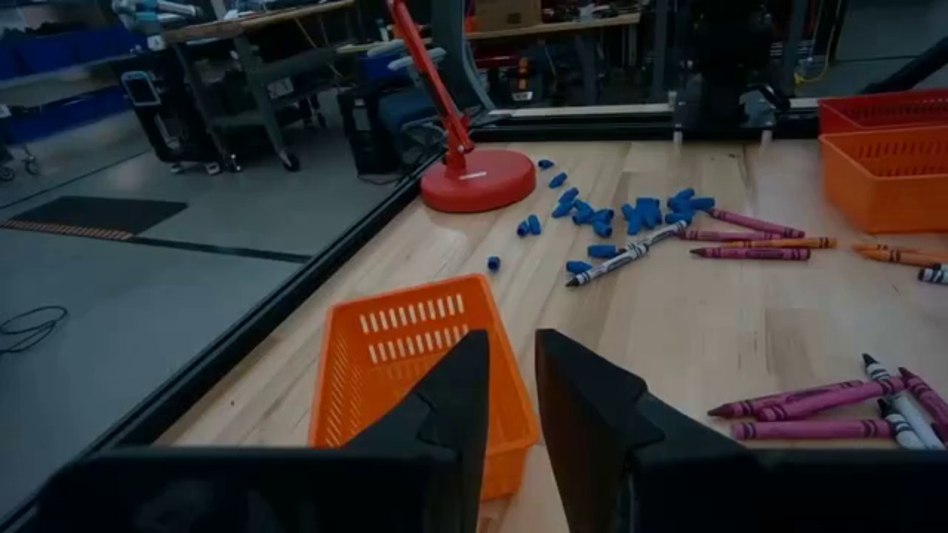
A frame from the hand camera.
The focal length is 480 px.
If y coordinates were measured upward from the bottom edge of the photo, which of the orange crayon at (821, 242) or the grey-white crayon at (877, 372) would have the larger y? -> the orange crayon
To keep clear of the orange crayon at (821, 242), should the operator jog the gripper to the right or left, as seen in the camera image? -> left
